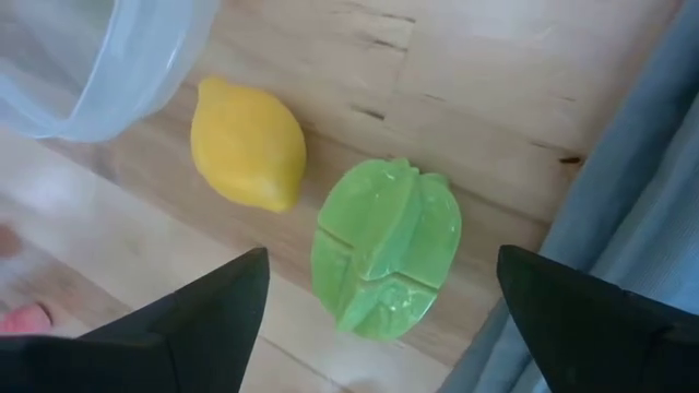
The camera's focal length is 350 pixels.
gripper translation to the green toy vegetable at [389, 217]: 0.1 cm to the right; 1.0 cm up; 0.7 cm forward.
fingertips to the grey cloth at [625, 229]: 7.3 cm.
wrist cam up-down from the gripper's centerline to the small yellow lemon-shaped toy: 2.8 cm up.
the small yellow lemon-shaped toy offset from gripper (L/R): 4.8 cm to the left.
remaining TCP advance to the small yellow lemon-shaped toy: 3.2 cm.
